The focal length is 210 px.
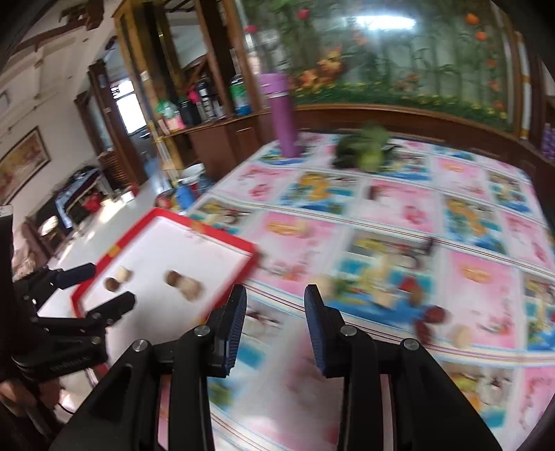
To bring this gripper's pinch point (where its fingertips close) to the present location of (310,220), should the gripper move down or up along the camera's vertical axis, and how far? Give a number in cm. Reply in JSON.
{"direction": "up", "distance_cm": 5.7}

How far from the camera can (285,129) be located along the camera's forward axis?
1.548ft

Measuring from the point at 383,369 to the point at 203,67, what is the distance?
7.173 feet

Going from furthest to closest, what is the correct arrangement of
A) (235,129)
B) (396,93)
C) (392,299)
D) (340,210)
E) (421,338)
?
1. (235,129)
2. (396,93)
3. (340,210)
4. (392,299)
5. (421,338)

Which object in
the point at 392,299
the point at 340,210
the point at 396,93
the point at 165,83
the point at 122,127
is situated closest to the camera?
the point at 392,299

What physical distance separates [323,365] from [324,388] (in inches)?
4.90

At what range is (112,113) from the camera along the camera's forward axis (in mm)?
2245

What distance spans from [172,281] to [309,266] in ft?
0.61

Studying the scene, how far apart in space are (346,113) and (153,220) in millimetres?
1154

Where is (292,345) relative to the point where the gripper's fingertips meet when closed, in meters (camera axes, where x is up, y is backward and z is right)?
(-0.072, -0.060, 0.016)

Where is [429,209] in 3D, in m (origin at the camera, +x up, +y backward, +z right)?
(0.040, -0.278, 0.251)

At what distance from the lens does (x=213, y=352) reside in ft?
0.22

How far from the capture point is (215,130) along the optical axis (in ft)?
4.50

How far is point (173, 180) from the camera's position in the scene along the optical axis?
2.05 metres

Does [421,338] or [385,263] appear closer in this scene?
[421,338]

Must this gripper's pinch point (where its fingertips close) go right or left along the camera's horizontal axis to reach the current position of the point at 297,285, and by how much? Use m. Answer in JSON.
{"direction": "right", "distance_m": 0.025}

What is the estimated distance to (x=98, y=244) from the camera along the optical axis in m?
2.00

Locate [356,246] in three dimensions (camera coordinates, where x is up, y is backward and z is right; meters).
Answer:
(-0.015, -0.264, 0.106)

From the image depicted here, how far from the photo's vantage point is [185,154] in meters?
1.94

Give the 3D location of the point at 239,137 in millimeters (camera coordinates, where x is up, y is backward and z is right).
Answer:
(693, -1405, -251)

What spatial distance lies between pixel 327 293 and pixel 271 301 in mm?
63

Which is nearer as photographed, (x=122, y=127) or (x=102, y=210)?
(x=122, y=127)

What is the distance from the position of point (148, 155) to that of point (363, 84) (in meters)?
4.01

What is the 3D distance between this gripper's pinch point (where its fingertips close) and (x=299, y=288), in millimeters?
115

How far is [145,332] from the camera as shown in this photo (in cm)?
21.5

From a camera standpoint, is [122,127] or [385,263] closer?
[385,263]

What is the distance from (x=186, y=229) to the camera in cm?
35.2
